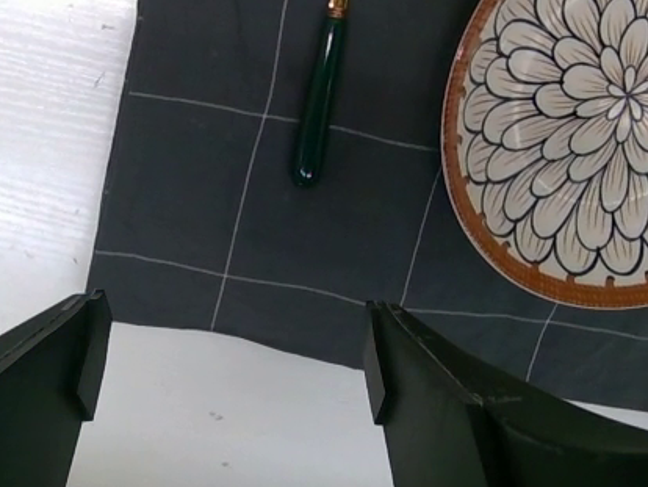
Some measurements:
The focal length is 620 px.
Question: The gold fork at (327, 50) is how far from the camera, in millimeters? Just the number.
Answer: 291

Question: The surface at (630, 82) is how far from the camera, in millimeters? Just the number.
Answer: 317

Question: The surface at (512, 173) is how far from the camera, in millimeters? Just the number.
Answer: 326

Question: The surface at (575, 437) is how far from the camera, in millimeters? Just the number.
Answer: 72

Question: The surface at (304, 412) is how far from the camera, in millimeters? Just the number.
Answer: 387

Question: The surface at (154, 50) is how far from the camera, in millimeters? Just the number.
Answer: 283

